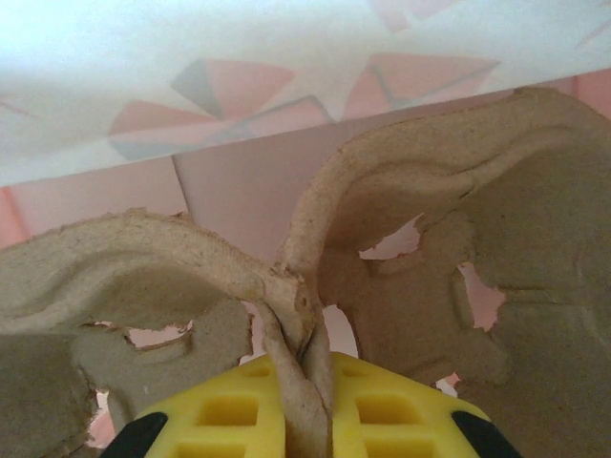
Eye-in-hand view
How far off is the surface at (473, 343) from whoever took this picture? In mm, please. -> approximately 120 mm
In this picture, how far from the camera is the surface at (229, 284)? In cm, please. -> approximately 6.6 cm
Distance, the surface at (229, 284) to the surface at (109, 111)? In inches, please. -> approximately 3.9 in
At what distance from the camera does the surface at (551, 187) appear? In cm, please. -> approximately 9.7 cm
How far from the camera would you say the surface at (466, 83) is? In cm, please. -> approximately 12.0 cm
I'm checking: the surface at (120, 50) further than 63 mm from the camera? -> yes
